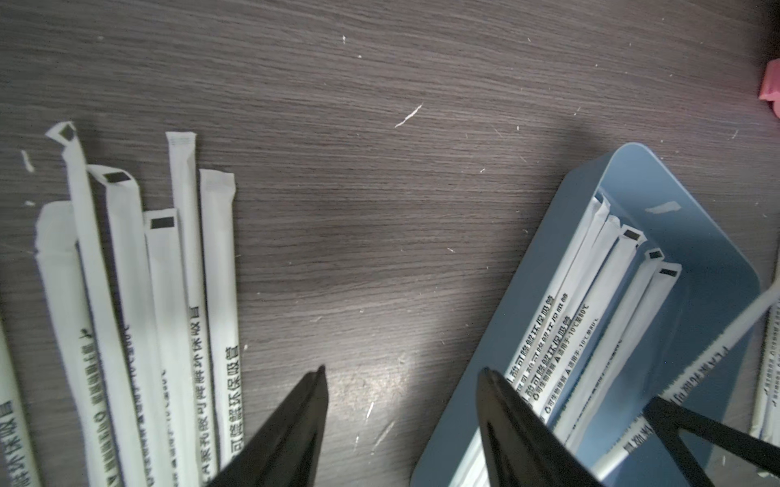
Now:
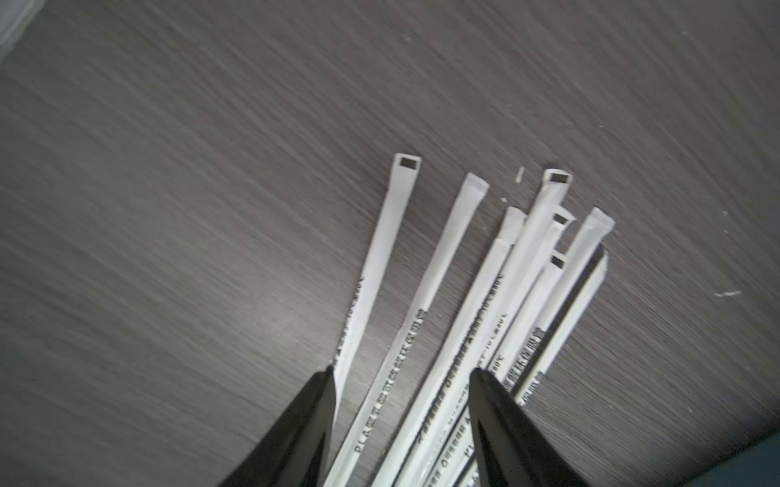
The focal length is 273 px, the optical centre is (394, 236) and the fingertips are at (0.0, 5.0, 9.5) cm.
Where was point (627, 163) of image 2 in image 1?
[176, 58]
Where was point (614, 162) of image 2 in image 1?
[154, 67]
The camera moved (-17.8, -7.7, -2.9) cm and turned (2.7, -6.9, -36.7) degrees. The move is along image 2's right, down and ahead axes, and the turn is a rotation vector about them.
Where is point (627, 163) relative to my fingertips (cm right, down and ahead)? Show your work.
Match in image 1: (176, 58)
Lens distortion: small
With the camera's turn undone = (176, 58) rotated by (-2.7, 6.9, 36.7) degrees = (357, 8)
Shift in x = 357 - 627 = -270 px
Pixels from centre = 357 - 394 = -37 px
Depth = (focal length * move right - pixels from centre * move ahead) / shift = (273 * (-17.8) - (-37) * (-2.9)) / (-270) = (-4859.4 - 107.3) / (-270) = -4966.7 / (-270) = 18.4 cm
Right of the camera ≈ 15.7 cm
Down from the camera ≈ -4.6 cm
Offset = (right, down, depth) - fingertips = (15.7, -4.6, 18.4) - (0.0, 5.0, 9.5) = (15.7, -9.6, 8.9) cm
Would closing now pinch that exact spot? no
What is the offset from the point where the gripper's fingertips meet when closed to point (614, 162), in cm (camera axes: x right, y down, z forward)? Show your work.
Match in image 1: (154, 67)
Lens distortion: small
With the camera's turn undone = (154, 67) rotated by (-2.7, 6.9, 36.7) degrees = (337, 5)
Shift in x = 337 - 614 = -277 px
Pixels from centre = 337 - 394 = -57 px
Depth = (focal length * move right - pixels from centre * move ahead) / shift = (273 * (-17.8) - (-57) * (-2.9)) / (-277) = (-4859.4 - 165.3) / (-277) = -5024.7 / (-277) = 18.1 cm
Right of the camera ≈ 14.6 cm
Down from the camera ≈ -4.6 cm
Offset = (right, down, depth) - fingertips = (14.6, -4.6, 18.1) - (0.0, 5.0, 9.5) = (14.6, -9.6, 8.6) cm
Would closing now pinch that exact spot? no
